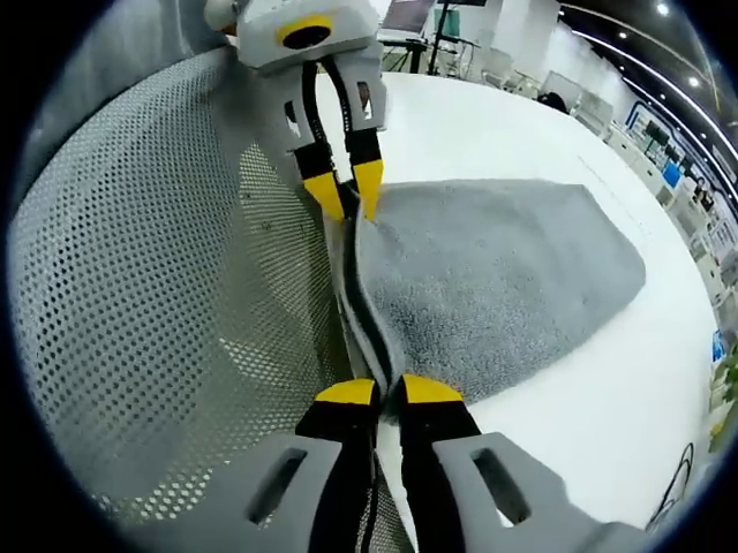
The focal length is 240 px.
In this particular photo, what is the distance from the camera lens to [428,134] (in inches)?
12.05

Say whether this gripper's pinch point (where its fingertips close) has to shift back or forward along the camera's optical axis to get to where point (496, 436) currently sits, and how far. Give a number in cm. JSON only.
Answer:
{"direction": "back", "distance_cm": 7.5}

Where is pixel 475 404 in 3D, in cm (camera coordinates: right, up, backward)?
(5.9, -8.6, -12.7)

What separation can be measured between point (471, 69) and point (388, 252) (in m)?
3.589

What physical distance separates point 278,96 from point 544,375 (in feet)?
0.866

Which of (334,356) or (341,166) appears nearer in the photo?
(334,356)

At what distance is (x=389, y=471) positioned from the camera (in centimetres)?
10.4

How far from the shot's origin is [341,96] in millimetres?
131

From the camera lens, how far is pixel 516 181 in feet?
0.790

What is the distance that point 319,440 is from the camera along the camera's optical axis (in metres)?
0.055

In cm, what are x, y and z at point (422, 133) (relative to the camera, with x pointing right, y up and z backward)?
(5.8, 19.2, -30.6)

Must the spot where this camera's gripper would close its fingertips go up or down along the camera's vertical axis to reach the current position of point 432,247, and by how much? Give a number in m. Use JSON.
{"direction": "up", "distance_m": 0.071}

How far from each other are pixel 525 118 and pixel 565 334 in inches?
23.36

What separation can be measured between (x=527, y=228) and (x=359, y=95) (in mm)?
184

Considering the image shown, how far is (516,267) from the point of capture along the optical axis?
173 millimetres

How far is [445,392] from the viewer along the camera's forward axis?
0.291 feet

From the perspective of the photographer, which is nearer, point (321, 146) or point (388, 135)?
point (321, 146)

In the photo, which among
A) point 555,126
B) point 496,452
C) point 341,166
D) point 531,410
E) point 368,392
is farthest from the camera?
point 555,126

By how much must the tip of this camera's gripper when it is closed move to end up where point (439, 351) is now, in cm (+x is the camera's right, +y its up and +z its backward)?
(2.2, 0.8, -0.2)

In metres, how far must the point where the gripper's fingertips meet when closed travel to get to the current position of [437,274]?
0.067

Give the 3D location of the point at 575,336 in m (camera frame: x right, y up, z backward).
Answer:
(0.156, -0.055, -0.144)

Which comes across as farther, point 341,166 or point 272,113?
point 341,166

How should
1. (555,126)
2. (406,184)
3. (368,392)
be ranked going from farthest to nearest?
(555,126), (406,184), (368,392)

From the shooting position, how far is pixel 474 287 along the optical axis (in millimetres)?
159

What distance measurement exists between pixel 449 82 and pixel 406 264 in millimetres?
713

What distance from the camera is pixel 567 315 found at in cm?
15.3

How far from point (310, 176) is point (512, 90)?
3.851 meters
